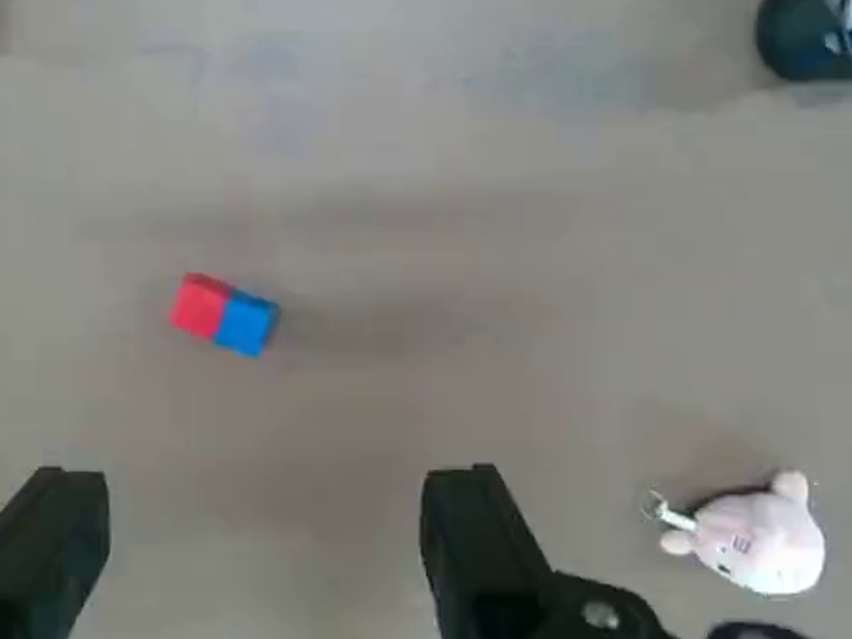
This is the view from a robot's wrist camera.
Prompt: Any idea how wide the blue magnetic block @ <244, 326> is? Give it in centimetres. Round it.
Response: 4

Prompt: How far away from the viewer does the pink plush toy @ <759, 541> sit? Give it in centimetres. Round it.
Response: 56

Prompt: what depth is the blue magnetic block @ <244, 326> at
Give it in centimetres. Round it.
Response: 54

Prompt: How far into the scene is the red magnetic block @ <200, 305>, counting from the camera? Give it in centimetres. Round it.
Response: 54

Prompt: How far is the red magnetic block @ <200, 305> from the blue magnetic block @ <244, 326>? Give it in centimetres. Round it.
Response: 4

